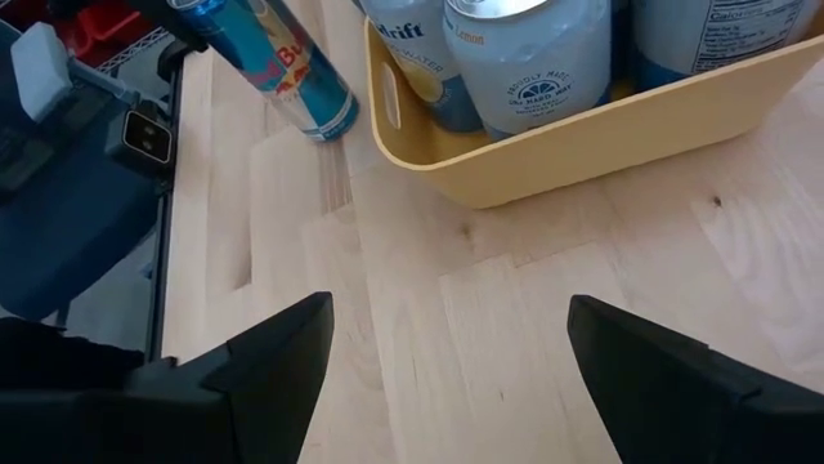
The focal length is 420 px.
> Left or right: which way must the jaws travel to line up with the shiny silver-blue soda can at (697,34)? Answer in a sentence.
For alignment with the shiny silver-blue soda can at (697,34), the direction of travel is right.
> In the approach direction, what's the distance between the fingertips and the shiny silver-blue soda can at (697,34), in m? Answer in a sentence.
The shiny silver-blue soda can at (697,34) lies ahead of the gripper tips, along the gripper axis, by 0.078 m.
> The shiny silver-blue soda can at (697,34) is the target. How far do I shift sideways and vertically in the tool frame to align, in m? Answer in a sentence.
To center the shiny silver-blue soda can at (697,34) on the tool axis, the gripper moves 0.097 m right and 0.072 m up.
